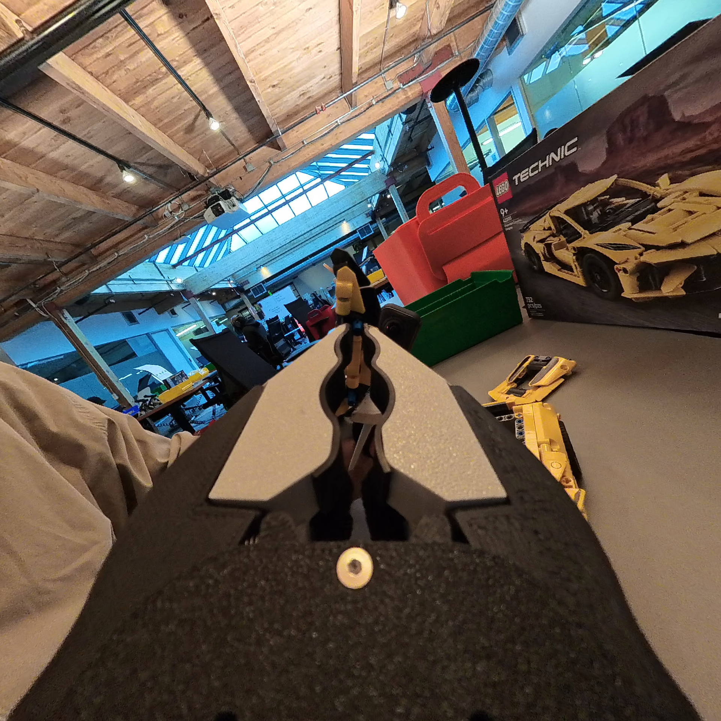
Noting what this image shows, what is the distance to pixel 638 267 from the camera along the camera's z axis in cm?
34.8

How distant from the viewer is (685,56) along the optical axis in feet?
0.80

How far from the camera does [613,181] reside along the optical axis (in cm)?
33.3

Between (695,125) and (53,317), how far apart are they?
7.14m

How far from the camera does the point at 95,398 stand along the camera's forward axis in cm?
440.1

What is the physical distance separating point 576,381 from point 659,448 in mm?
128

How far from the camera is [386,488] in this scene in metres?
0.07

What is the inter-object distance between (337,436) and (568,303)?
1.718 ft

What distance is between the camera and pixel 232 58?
3138mm

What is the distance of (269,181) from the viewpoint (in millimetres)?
4982

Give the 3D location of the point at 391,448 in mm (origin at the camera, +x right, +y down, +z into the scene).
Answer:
(8, 22, 75)

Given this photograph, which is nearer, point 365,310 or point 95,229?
point 365,310

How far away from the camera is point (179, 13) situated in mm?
2502

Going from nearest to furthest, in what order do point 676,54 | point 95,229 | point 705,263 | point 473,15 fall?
point 676,54, point 705,263, point 473,15, point 95,229

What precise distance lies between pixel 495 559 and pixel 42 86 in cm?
428.0

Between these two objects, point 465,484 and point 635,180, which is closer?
point 465,484

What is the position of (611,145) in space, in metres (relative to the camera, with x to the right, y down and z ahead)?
(0.266, -0.228, 0.320)
